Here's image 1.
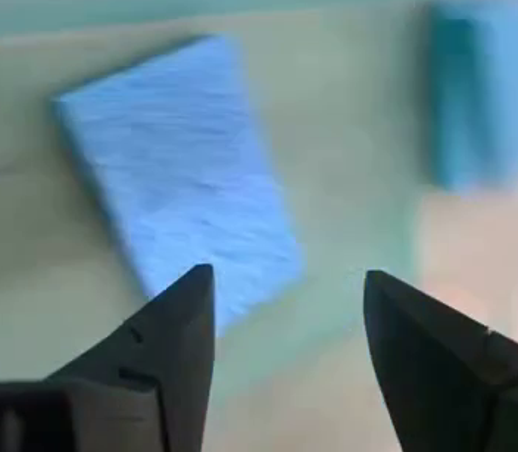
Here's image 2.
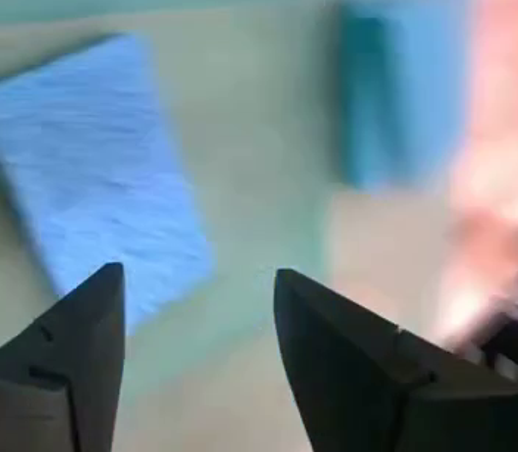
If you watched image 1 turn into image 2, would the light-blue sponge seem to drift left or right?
left

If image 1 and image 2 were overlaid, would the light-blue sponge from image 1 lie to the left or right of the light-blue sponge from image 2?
right

